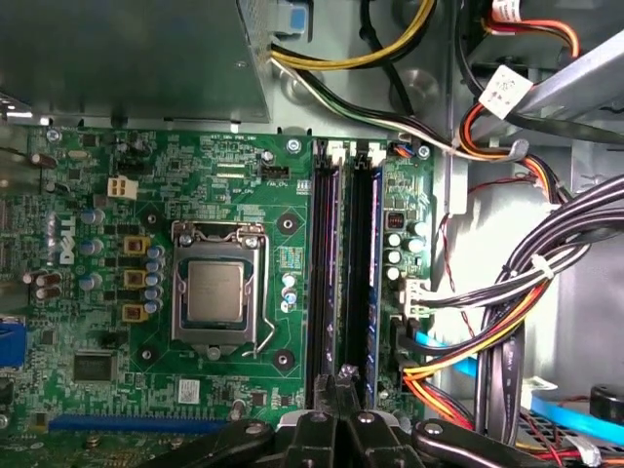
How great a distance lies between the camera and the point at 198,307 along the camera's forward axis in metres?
0.21

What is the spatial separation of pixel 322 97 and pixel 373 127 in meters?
0.04

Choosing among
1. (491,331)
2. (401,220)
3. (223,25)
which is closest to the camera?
(223,25)

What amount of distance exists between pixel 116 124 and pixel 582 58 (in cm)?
22.2

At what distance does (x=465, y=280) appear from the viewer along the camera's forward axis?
0.23 m

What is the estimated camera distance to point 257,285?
21.0 cm

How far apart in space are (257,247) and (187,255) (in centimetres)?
3.8

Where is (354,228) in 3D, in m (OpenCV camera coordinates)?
(0.023, -0.006, 0.208)

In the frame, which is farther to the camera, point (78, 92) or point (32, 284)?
point (32, 284)

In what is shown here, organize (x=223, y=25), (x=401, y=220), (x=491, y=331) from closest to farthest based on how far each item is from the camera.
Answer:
(x=223, y=25)
(x=491, y=331)
(x=401, y=220)

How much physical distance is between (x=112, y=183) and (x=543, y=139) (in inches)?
8.98

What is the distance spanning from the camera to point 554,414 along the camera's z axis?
0.590 ft

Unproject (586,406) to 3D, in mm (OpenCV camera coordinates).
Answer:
(161, 97, 223)

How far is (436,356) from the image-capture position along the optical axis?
176mm

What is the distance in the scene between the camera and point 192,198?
213mm

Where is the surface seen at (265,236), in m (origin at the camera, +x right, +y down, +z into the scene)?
(-0.025, -0.002, 0.212)

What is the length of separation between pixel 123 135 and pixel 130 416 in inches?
6.12

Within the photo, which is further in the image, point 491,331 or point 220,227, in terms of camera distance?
point 220,227

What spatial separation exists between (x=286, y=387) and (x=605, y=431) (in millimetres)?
151

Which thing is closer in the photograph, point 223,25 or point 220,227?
point 223,25

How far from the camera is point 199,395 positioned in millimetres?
212

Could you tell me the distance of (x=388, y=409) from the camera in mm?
209

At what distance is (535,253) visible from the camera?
0.550ft
